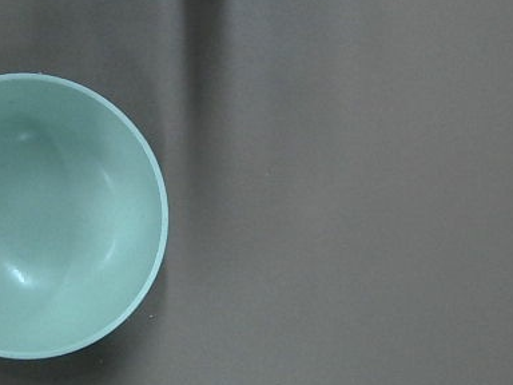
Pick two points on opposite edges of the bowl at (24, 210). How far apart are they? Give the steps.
Actual size: about 13.6 cm
Edge pixels: (25, 74), (25, 358)
Size in pixels = 358 - 74 = 284 px
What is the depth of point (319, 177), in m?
0.35
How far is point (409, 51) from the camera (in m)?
0.35
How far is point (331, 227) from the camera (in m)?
0.35
